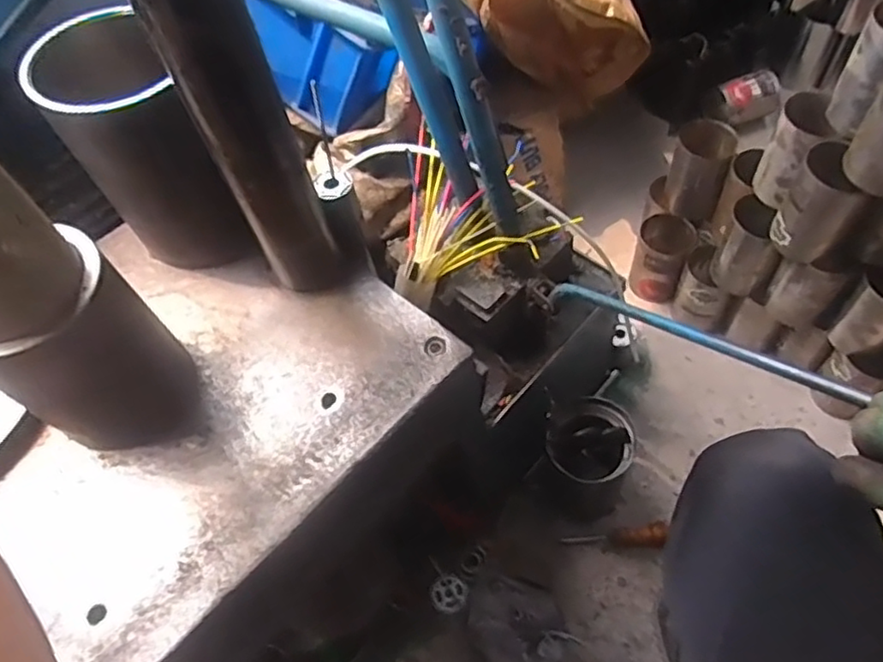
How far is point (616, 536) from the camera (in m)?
0.903
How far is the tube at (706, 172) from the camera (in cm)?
104.7
